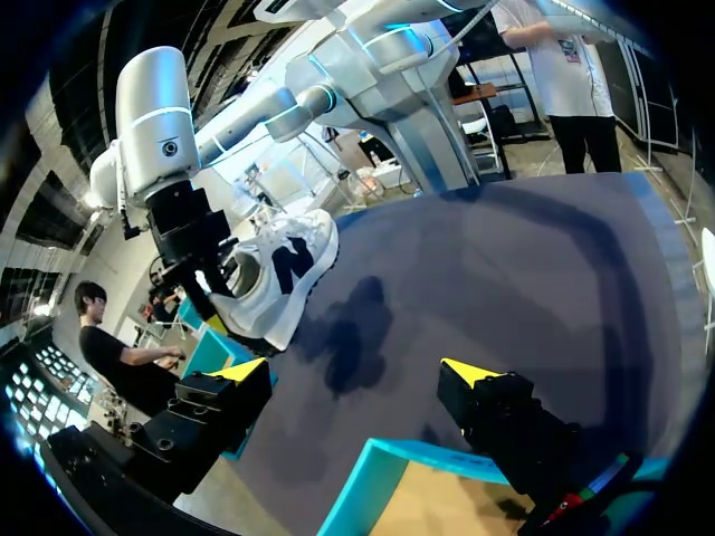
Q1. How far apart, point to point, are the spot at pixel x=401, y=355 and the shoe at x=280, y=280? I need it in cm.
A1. It's about 26.0 centimetres.

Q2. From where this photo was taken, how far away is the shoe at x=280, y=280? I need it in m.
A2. 0.316 metres or so.

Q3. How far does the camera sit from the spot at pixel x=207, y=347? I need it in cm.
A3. Roughly 72.9 centimetres.

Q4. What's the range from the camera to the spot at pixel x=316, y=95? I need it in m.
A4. About 0.632 metres from the camera.

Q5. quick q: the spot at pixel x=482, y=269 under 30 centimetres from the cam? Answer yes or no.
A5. no

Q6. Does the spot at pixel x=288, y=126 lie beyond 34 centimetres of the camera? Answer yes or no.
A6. yes

